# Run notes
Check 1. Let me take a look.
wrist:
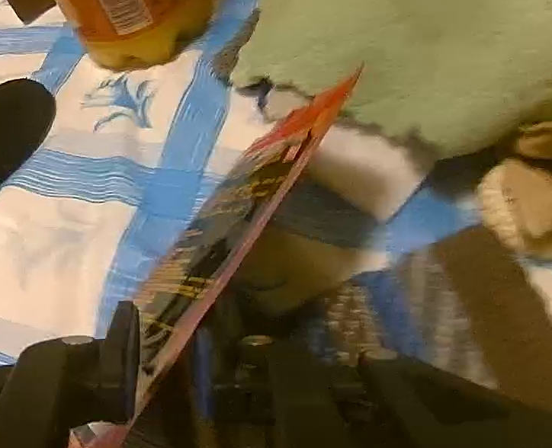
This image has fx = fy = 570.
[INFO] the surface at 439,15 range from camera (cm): 22
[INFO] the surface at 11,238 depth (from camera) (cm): 27
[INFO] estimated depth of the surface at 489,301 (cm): 19
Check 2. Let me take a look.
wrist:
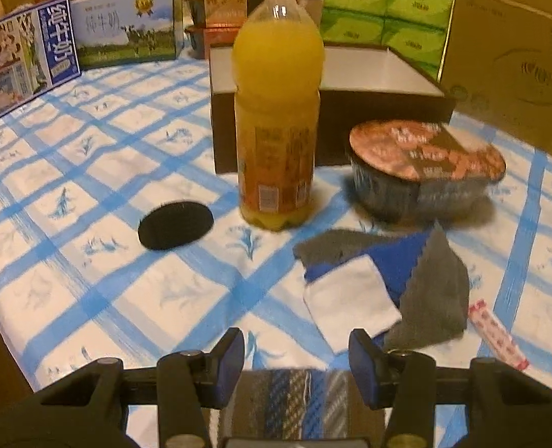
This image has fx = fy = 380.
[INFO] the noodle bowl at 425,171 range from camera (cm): 38
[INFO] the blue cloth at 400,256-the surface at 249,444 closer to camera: surface at 249,444
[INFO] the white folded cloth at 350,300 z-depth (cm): 34
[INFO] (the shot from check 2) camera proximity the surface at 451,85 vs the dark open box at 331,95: dark open box at 331,95
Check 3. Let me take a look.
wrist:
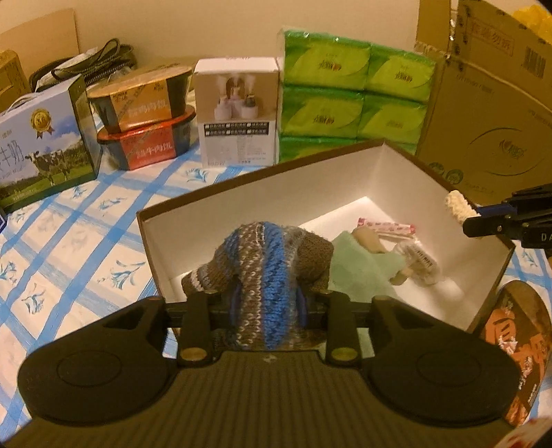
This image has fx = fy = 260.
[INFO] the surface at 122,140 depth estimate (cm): 40
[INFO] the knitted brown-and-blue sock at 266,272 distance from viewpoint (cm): 13
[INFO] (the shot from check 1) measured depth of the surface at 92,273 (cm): 25
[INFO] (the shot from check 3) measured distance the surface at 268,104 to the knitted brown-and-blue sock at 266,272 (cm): 33
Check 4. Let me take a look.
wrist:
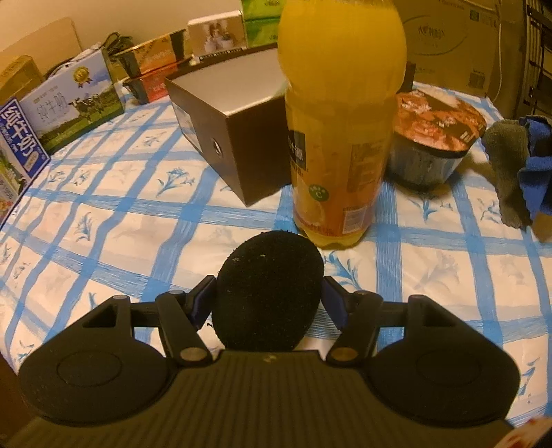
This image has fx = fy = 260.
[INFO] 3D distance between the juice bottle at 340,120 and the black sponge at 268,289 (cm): 11
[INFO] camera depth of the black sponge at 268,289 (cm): 14
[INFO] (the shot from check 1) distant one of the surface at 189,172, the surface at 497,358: surface at 189,172
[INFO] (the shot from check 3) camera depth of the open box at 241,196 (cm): 27
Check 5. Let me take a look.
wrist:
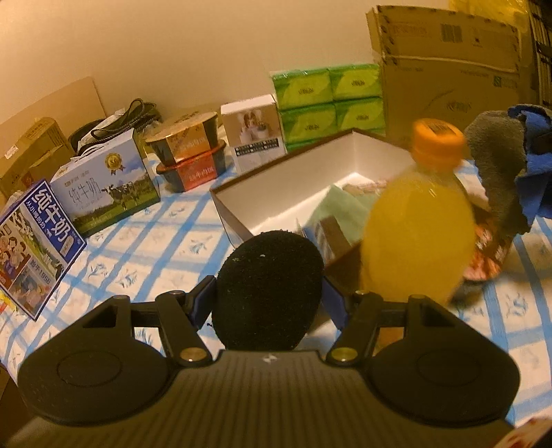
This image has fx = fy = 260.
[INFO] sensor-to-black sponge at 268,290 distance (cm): 14
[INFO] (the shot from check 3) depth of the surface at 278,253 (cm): 13
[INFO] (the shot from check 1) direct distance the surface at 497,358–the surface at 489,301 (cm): 2
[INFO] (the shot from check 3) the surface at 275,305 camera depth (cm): 12
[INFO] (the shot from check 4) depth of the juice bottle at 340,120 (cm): 15
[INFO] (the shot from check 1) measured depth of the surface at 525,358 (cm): 18
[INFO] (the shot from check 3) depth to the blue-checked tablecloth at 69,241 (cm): 32
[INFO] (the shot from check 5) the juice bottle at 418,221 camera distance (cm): 13
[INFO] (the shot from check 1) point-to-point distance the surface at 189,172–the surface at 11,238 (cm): 10
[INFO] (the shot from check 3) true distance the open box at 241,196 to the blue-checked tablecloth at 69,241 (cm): 30
